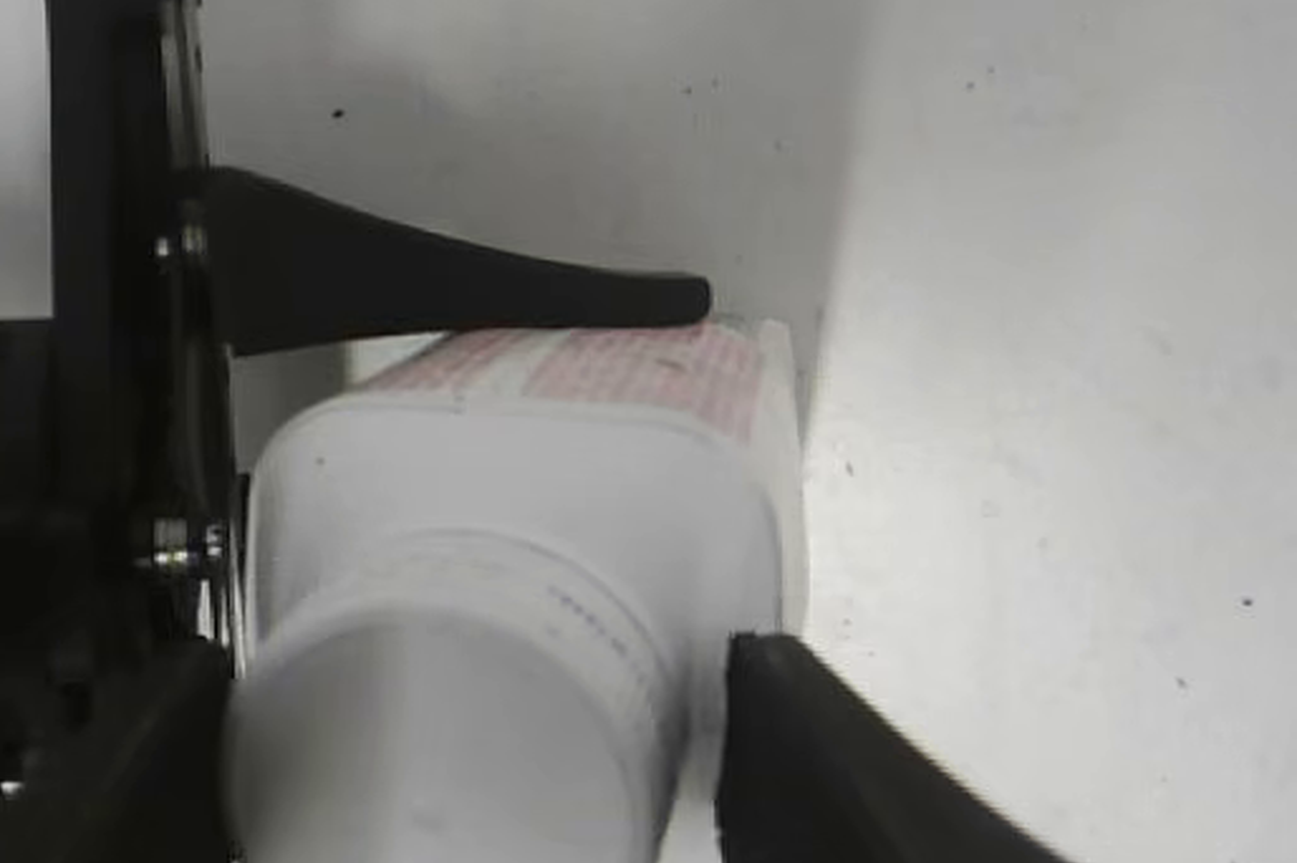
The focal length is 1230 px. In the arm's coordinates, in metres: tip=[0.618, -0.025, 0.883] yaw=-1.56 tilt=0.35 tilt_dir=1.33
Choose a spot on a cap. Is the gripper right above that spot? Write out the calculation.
Cap: at (452, 783)
Going straight down, the gripper lands at: (484, 729)
Offset right in the image ~ 0.006 m (measured parallel to the ground, though from here the point appears left of the landing spot)
Offset up in the image ~ 0.011 m (measured parallel to the ground, though from here the point appears below the landing spot)
Image right, in the arm's axes = (cos(yaw), sin(yaw)) = (cos(-1.56), sin(-1.56)) = (0.011, -1.000)
Image up, in the arm's axes = (-sin(yaw), cos(yaw)) = (1.000, 0.011)
Move = offset right * image right + offset up * image up = 0.006 * (0.011, -1.000) + 0.011 * (1.000, 0.011) = (0.011, -0.006) m
Goal = tip + move = (0.618, -0.025) + (0.011, -0.006) = (0.629, -0.031) m
Length of the move = sqrt(0.011**2 + (-0.006)**2) = 0.013 m
Lined up (within 0.02 m)? 0.013 < 0.02, so yes
